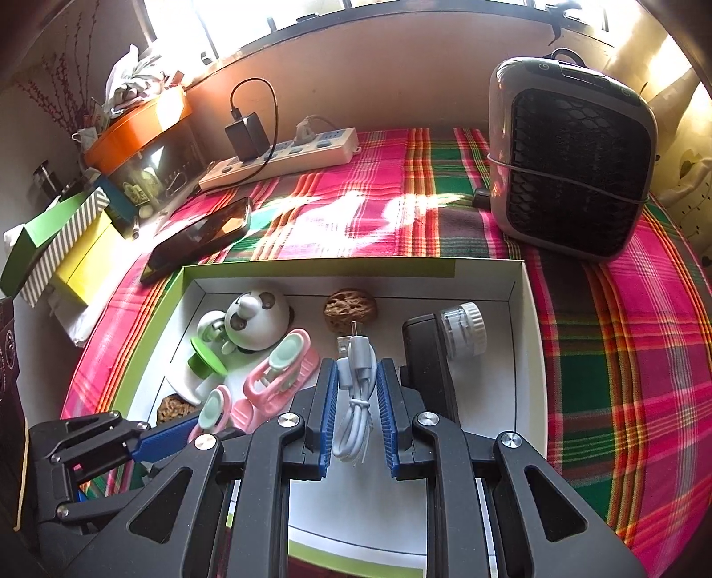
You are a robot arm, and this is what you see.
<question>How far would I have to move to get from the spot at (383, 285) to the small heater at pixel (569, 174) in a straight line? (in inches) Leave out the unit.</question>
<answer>5</answer>
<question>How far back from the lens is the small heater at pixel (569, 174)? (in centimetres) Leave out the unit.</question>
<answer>11</answer>
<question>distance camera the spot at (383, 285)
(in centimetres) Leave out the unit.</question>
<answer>16</answer>
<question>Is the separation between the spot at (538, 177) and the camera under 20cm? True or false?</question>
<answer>true</answer>
